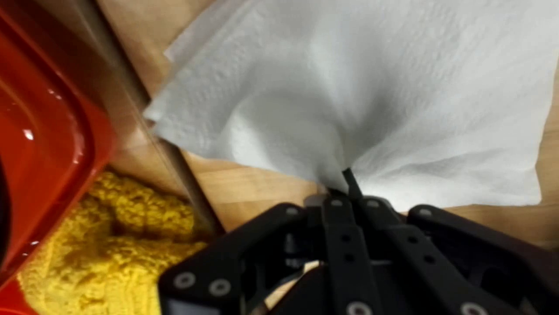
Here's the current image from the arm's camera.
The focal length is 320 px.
camera-to-spot at pixel (278,156) distance: 145 millimetres
lens-to-spot at pixel (58,135) distance: 133 millimetres
which farther the spot at pixel (194,259) or the spot at pixel (540,95): the spot at pixel (540,95)
deeper of the spot at pixel (298,110) and the spot at pixel (164,228): the spot at pixel (164,228)
distance camera to the spot at pixel (293,128): 143 millimetres
d(the spot at pixel (298,110), the spot at pixel (58,135)): 101 millimetres
